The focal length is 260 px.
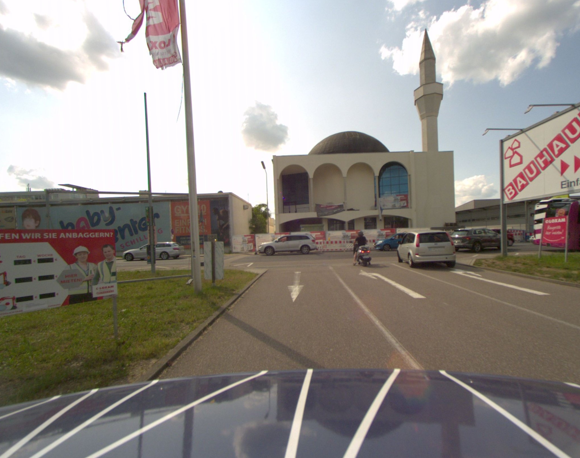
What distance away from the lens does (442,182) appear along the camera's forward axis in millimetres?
32001

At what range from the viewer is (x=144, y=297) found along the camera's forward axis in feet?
23.9

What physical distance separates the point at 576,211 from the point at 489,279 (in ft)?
36.9

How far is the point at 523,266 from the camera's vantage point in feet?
30.2

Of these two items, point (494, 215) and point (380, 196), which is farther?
point (494, 215)

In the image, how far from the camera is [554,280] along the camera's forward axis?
6.94 m

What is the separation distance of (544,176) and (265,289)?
11.1 m

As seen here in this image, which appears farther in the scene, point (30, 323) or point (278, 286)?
point (278, 286)

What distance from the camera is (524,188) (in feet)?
32.6

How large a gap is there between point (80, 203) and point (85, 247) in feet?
128

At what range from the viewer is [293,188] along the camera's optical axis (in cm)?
3915

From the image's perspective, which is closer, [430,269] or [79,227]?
[430,269]

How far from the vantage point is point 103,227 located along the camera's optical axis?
3454 cm

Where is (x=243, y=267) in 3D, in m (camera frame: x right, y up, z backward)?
(-2.63, -2.28, -15.48)

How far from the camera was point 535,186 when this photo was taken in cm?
943

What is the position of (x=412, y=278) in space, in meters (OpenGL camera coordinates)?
(4.36, -1.76, -8.70)

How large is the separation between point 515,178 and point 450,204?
24.3 metres

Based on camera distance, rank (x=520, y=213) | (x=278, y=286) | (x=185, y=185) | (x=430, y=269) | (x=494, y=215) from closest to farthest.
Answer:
(x=185, y=185), (x=278, y=286), (x=430, y=269), (x=520, y=213), (x=494, y=215)

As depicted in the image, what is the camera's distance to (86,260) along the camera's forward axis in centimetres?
378

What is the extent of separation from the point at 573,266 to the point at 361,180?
88.8 feet

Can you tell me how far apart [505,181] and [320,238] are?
1619 centimetres

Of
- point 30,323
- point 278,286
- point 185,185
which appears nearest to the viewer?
point 30,323

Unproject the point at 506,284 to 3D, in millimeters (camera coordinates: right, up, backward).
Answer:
(6548, -1670, -7133)
